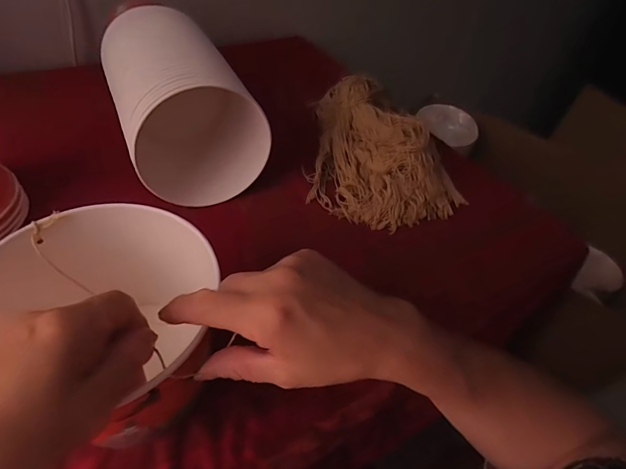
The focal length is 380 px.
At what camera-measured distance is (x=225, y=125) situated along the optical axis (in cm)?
55.3

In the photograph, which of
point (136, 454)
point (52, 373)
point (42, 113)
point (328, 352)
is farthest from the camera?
point (42, 113)

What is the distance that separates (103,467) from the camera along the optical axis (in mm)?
296

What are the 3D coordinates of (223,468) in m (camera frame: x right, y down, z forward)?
(-0.072, 0.187, 0.301)

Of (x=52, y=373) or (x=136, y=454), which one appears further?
(x=136, y=454)

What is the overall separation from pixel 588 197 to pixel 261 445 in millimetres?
892

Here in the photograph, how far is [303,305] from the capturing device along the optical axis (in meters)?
0.21

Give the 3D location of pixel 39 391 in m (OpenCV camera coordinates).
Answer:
(-0.113, 0.065, 0.155)

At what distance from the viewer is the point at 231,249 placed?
1.494 feet

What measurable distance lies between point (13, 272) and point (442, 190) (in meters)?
0.49

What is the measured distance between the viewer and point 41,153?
2.298 ft

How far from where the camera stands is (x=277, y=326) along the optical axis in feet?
0.67

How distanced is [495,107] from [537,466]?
3.339 feet

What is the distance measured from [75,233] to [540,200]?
42.83 inches

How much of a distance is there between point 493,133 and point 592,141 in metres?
0.31

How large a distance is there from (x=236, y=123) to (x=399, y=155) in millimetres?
240

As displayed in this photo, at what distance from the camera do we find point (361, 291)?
0.781 ft

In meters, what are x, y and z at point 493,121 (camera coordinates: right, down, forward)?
(0.530, -0.332, 1.104)

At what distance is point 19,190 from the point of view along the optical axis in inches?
18.42

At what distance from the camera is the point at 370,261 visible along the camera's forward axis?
47.1 cm

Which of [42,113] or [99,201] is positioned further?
[99,201]

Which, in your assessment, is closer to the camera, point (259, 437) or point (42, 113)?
point (259, 437)

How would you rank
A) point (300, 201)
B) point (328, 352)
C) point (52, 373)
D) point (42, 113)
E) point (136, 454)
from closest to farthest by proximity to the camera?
point (52, 373) → point (328, 352) → point (136, 454) → point (300, 201) → point (42, 113)
